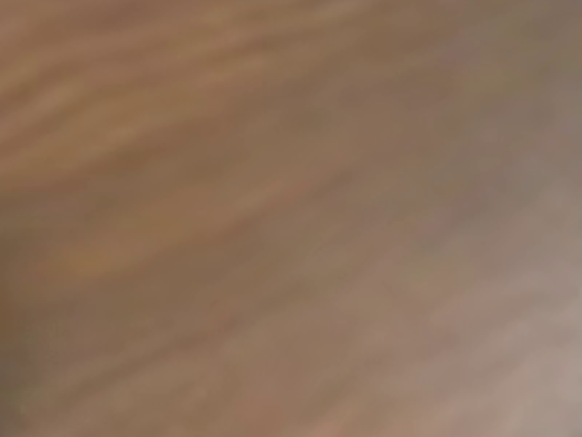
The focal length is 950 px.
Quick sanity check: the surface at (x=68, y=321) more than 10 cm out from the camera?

yes

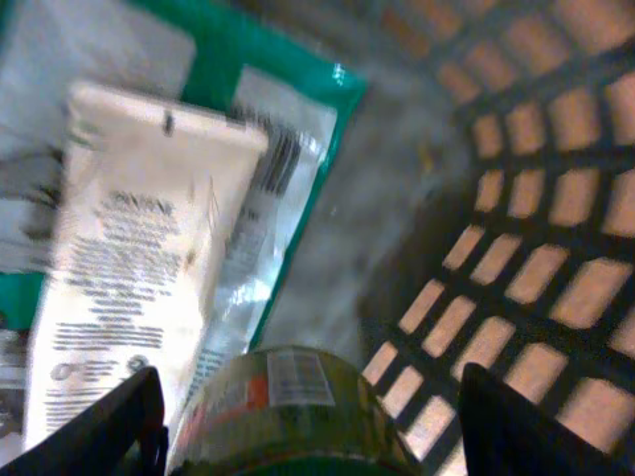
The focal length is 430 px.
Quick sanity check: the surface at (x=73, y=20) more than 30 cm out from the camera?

no

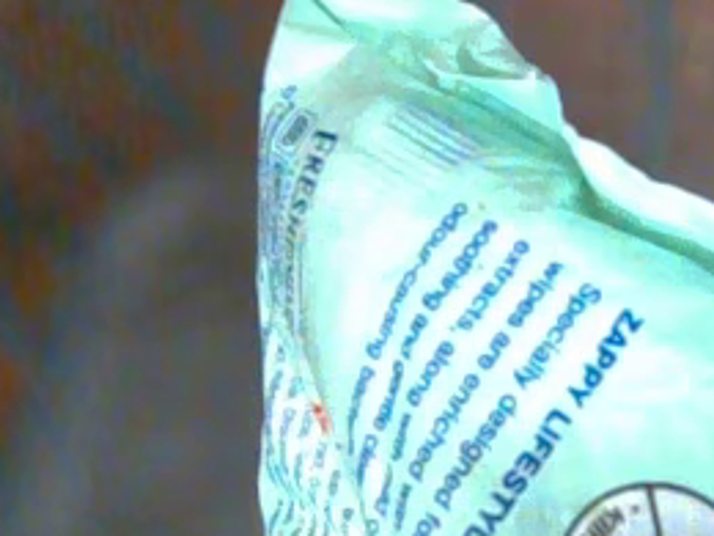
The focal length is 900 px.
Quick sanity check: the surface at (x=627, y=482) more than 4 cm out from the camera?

yes

